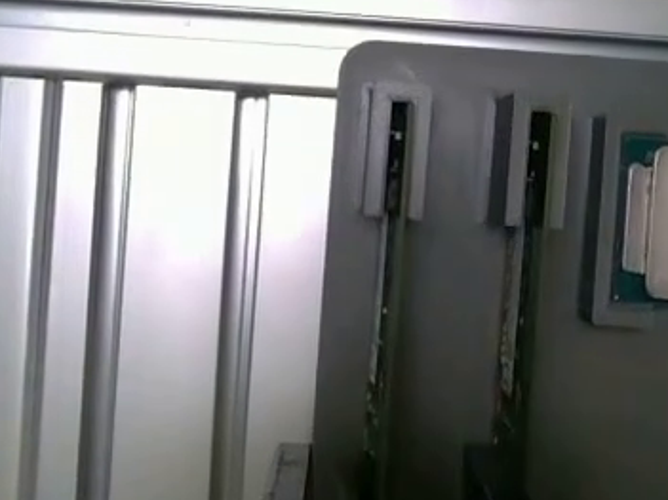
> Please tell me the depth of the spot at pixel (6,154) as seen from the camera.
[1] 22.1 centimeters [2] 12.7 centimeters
[1] 22.1 centimeters
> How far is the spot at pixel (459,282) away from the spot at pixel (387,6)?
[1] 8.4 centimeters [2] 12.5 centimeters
[1] 8.4 centimeters
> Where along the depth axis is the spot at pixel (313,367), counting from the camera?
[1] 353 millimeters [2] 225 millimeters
[2] 225 millimeters
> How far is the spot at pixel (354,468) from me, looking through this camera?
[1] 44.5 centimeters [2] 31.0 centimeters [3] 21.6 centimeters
[3] 21.6 centimeters
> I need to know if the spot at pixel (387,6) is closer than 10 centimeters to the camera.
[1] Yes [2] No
[2] No
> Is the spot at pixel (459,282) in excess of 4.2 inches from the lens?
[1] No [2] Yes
[2] Yes
